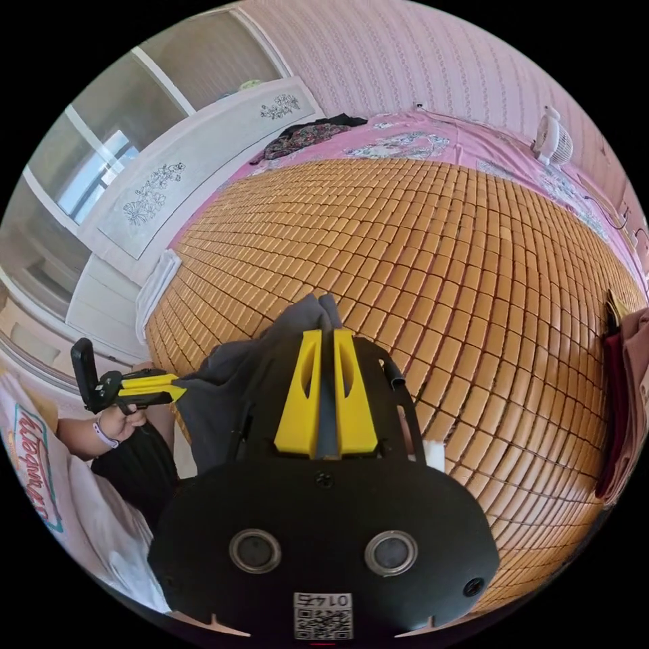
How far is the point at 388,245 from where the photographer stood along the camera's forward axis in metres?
0.236

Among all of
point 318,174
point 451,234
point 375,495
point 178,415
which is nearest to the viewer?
point 375,495

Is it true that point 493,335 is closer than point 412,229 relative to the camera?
Yes

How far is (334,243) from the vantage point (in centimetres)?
26.7

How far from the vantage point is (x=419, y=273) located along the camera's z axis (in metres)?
0.203

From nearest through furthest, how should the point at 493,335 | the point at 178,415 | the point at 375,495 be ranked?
the point at 375,495 → the point at 493,335 → the point at 178,415

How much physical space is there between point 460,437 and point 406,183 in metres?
0.398

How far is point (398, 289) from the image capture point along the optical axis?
207 mm

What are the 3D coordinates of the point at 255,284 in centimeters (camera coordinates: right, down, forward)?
(-10.9, -7.5, 28.7)

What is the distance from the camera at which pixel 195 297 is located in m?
0.351

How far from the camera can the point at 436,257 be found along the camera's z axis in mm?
201

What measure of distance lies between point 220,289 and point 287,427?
33.7cm

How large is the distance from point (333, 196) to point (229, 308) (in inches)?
11.46

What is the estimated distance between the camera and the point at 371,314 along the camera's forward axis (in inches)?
8.05

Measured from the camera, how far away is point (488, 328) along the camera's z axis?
14.9 centimetres

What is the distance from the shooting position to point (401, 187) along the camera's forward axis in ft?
0.886

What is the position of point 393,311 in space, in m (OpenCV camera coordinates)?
(0.076, -0.022, 0.197)

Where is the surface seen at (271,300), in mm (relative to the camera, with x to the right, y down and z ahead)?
(-74, -44, 261)

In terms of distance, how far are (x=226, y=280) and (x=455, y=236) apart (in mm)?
382

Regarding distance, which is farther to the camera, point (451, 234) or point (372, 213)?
point (372, 213)

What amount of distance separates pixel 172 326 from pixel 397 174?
0.587 metres

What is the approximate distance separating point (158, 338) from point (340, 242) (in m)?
0.475
